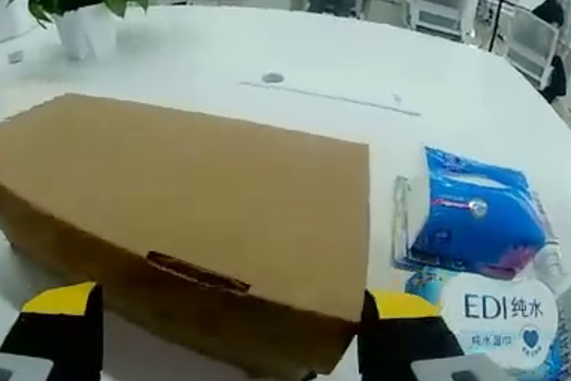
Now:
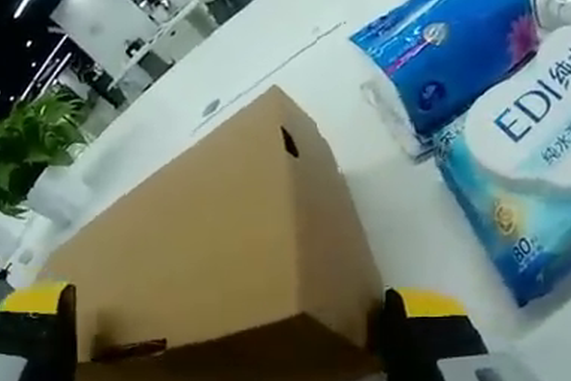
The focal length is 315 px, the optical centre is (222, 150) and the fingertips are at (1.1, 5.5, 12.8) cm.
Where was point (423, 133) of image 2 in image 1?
[413, 252]
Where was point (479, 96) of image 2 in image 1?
[467, 270]
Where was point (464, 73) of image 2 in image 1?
[467, 244]
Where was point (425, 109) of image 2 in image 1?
[429, 241]
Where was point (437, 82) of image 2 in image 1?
[450, 234]
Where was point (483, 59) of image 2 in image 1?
[485, 247]
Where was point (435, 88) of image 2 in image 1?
[446, 237]
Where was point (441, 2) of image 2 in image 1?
[498, 191]
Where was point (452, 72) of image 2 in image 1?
[463, 237]
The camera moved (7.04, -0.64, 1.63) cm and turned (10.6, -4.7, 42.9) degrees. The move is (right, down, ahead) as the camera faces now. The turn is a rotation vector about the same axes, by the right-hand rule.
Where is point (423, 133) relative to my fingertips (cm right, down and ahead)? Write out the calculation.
Match in image 1: (413, 252)
Lens distortion: too large to triangulate
Depth by eye: about 17.9 cm
Right of the camera: about 13.4 cm
Down from the camera: about -1.1 cm
From the fingertips = (right, down, depth) - fingertips = (13.4, -1.1, 17.9) - (1.1, 5.5, 12.8) = (12.3, -6.6, 5.1) cm
Between the fingers? no
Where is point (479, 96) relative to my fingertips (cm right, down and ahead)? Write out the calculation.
Match in image 1: (467, 270)
Lens distortion: too large to triangulate
Depth by eye: about 15.5 cm
Right of the camera: about 17.0 cm
Down from the camera: about -3.6 cm
From the fingertips = (right, down, depth) - fingertips = (17.0, -3.6, 15.5) - (1.1, 5.5, 12.8) = (15.9, -9.1, 2.7) cm
Between the fingers? no
